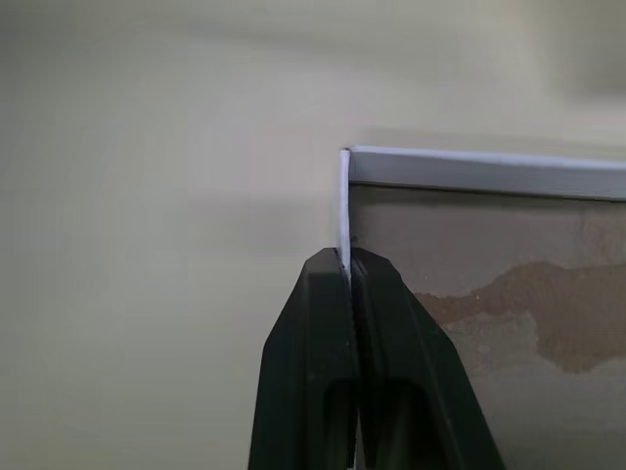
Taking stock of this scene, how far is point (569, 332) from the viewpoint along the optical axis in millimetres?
111

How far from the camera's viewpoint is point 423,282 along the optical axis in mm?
107

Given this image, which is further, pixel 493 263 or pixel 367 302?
pixel 493 263

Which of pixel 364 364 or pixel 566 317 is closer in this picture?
pixel 364 364

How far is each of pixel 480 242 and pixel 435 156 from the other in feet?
0.10

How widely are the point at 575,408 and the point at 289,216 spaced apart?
96 millimetres

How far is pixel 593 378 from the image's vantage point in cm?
10.8

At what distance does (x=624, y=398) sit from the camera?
0.349 feet

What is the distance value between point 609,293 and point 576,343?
0.064 ft

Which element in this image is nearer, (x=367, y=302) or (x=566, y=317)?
(x=367, y=302)

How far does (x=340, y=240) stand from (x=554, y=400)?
0.08m

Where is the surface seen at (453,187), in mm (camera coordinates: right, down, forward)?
(43, -14, 114)

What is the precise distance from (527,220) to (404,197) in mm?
41

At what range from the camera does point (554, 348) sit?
109mm

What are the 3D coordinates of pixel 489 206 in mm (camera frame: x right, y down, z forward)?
(55, -9, 117)

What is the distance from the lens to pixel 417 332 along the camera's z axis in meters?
0.06

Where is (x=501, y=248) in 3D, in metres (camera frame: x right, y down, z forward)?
(0.058, 0.004, 0.115)

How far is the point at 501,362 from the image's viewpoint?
0.11 m

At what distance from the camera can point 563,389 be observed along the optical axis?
0.11 m

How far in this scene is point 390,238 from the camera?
10.8 cm

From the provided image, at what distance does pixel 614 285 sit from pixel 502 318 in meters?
0.04
